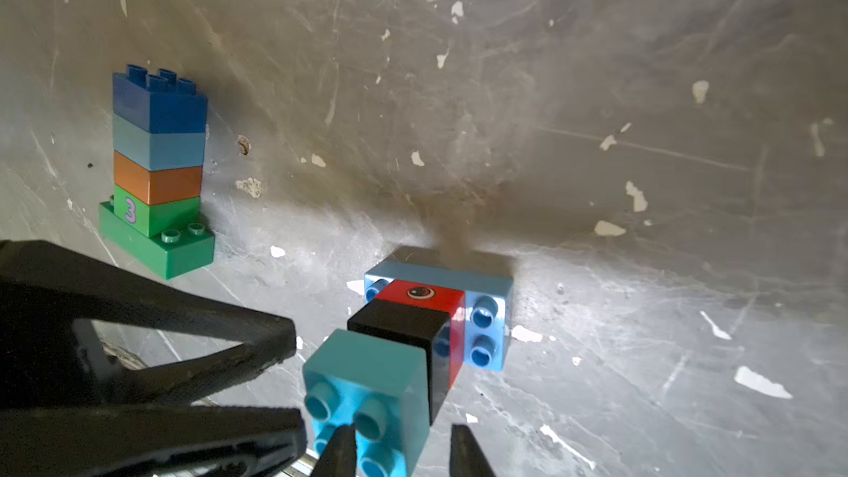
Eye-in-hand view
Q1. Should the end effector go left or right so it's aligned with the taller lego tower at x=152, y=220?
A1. left

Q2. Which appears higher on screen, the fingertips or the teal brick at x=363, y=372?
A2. the teal brick at x=363, y=372

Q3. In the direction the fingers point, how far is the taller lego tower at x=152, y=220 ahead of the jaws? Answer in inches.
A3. 4.8 inches

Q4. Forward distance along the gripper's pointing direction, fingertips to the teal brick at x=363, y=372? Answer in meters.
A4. 0.011 meters

